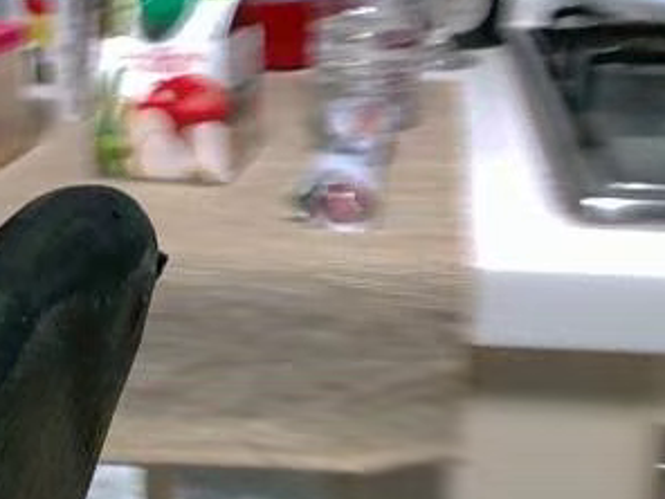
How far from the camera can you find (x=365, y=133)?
448mm

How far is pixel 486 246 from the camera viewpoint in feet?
1.25

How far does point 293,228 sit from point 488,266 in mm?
84

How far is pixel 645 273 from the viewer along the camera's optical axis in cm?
35.6

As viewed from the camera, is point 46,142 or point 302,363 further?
point 46,142

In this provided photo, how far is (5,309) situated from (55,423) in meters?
0.01

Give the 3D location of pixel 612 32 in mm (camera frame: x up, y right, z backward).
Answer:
(165, 213, -663)

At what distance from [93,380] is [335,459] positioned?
30.3 centimetres

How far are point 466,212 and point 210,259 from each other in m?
0.12

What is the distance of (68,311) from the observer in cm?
7.9

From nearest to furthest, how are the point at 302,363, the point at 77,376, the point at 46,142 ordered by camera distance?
the point at 77,376 < the point at 302,363 < the point at 46,142

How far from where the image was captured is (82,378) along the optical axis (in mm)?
82

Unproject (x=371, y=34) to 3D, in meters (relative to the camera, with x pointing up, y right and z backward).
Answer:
(0.118, 0.021, -0.483)

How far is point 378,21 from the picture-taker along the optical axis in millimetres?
478

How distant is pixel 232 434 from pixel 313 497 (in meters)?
0.06

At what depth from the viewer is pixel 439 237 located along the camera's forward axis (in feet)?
1.24

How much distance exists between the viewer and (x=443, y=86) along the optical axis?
0.64m

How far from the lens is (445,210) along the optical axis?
405 millimetres

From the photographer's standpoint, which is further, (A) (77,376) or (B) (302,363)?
(B) (302,363)

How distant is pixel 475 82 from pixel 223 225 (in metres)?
0.34

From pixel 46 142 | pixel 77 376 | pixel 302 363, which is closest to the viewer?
pixel 77 376

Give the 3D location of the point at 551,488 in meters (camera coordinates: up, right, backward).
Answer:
(-0.106, 0.098, -0.408)
